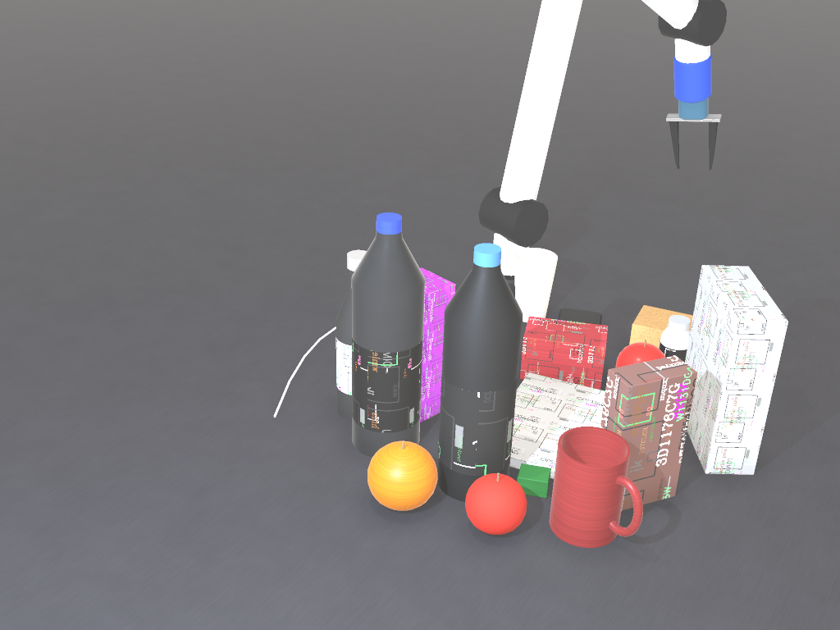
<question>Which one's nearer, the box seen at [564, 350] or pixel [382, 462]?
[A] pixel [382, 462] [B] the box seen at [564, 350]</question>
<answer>[A] pixel [382, 462]</answer>
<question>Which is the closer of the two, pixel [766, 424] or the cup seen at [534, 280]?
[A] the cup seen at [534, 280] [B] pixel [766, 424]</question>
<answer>[B] pixel [766, 424]</answer>
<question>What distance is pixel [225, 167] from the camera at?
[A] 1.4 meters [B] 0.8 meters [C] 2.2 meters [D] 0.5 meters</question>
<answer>[C] 2.2 meters</answer>
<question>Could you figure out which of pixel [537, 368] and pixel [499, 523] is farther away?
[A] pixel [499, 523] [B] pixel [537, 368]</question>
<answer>[B] pixel [537, 368]</answer>
